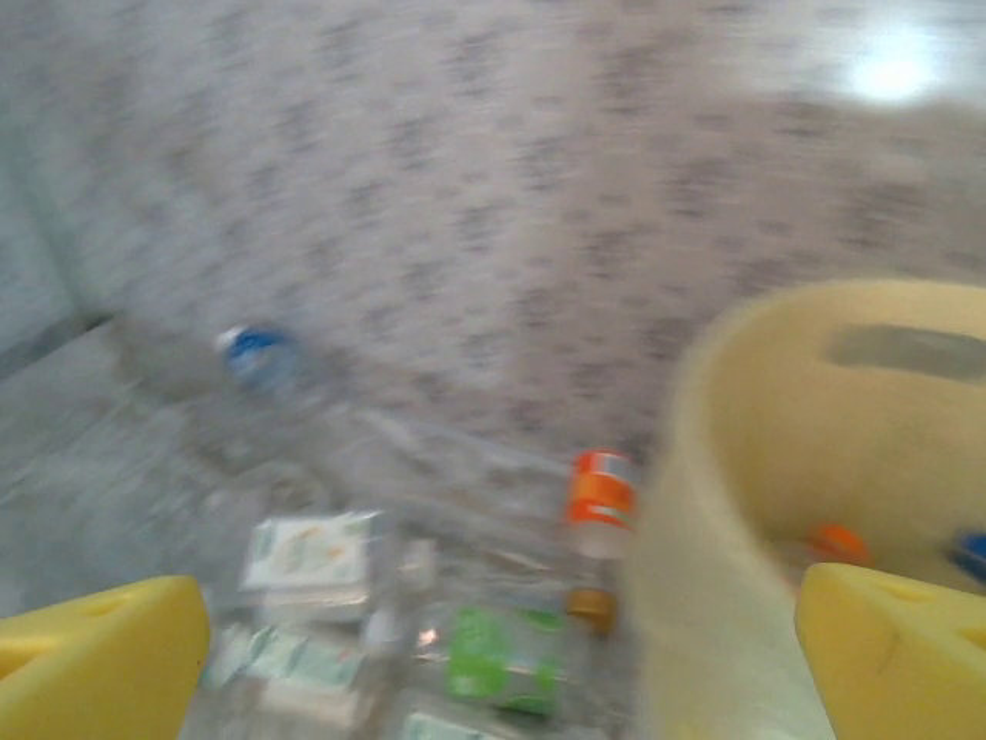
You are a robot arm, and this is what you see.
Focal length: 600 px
Is the bin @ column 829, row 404 still farther away than 30 cm along the line the tool tip is pointing?
(A) No
(B) Yes

(A) No

sideways offset the bin vs gripper
(A) 20 cm right
(B) 20 cm left

(A) 20 cm right

